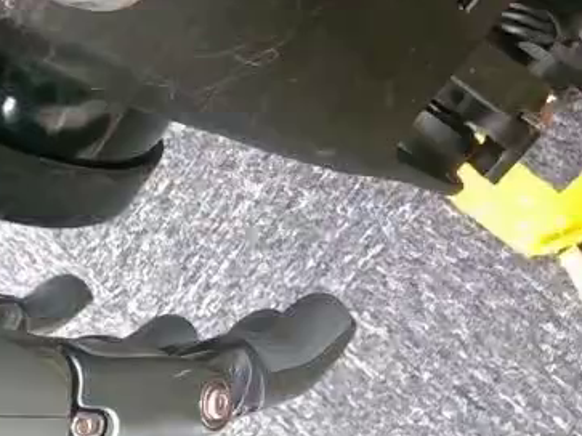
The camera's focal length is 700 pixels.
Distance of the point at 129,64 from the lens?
104 mm
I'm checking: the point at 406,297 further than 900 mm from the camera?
No
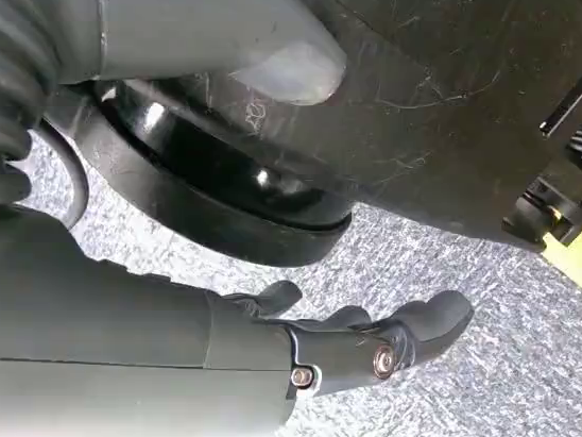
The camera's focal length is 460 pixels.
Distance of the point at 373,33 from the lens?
97 mm
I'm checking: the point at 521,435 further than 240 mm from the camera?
Yes
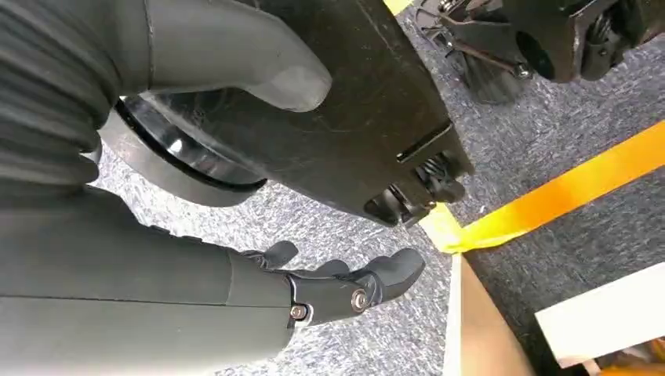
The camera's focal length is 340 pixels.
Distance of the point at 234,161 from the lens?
133 mm
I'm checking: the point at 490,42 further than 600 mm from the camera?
No
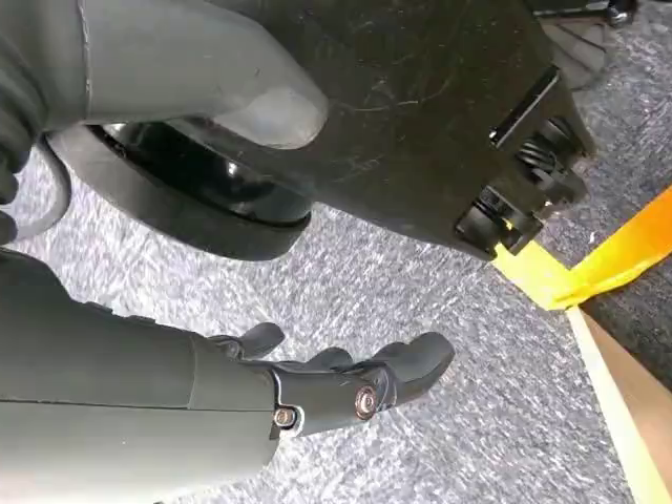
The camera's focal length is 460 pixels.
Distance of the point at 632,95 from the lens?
385 mm
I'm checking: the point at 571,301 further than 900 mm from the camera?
No
